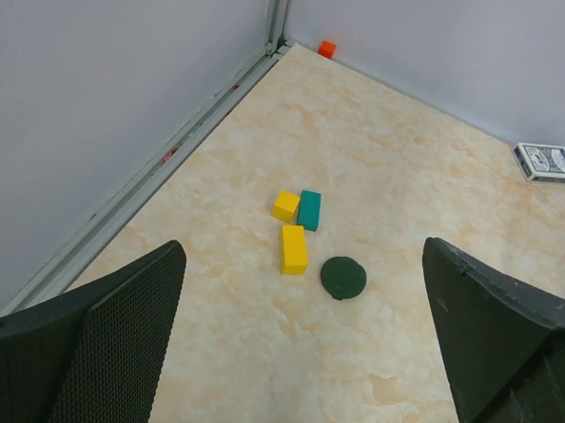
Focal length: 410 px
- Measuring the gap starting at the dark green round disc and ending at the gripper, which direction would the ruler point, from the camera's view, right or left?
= left
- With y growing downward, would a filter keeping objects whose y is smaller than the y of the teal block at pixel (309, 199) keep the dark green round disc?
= no
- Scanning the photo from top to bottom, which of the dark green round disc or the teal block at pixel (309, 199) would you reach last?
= the dark green round disc
